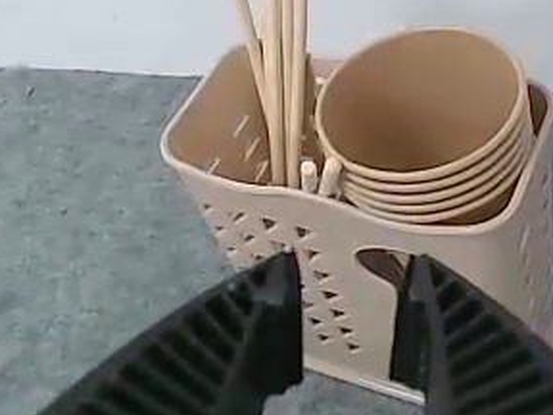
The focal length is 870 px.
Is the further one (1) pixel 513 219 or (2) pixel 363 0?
(2) pixel 363 0

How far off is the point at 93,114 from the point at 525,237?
37.8cm

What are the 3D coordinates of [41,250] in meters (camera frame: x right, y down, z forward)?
(-0.142, 0.025, 0.547)

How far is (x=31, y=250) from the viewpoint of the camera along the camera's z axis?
0.550 meters

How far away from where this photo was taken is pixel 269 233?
0.348 metres

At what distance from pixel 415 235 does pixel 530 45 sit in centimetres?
26.0

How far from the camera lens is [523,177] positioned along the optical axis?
0.976ft

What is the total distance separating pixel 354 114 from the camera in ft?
1.101

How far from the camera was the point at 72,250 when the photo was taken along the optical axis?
1.762ft

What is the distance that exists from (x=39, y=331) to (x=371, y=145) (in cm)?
25.6

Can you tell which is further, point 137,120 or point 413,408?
point 137,120

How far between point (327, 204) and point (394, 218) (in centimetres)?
2.4

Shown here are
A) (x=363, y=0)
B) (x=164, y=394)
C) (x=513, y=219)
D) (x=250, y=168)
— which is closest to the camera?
(x=164, y=394)

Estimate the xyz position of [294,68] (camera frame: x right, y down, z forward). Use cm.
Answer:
(0.7, -5.8, 35.8)

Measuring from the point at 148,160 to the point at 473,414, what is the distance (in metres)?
0.478

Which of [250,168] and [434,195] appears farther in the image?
[250,168]

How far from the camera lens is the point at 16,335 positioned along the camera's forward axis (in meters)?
0.516

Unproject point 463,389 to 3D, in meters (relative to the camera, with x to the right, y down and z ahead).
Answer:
(0.021, 0.020, 0.100)

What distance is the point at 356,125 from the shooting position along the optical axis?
13.25 inches

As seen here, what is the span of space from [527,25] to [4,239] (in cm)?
34.8

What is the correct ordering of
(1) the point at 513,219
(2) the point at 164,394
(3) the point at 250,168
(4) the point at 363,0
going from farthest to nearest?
(4) the point at 363,0
(3) the point at 250,168
(1) the point at 513,219
(2) the point at 164,394

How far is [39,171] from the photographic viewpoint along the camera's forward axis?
0.588m

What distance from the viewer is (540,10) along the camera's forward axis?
49.2 cm
